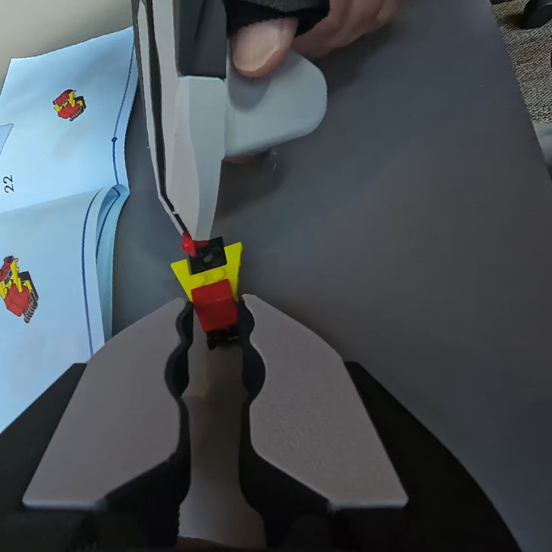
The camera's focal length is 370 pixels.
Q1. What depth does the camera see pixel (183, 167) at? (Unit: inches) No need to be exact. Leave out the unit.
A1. 5

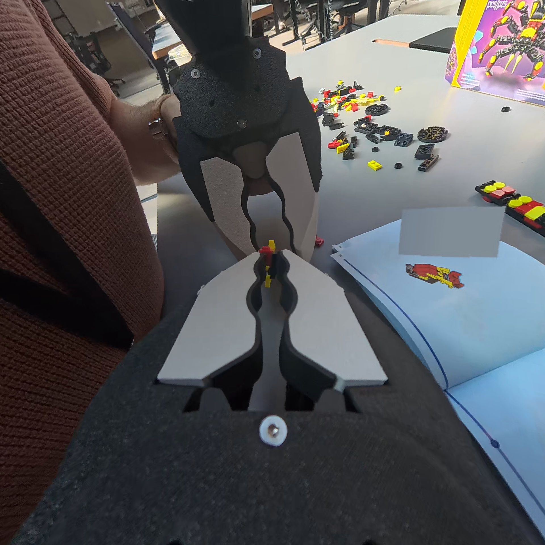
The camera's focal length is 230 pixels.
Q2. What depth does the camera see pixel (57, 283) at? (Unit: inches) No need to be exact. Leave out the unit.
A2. 5

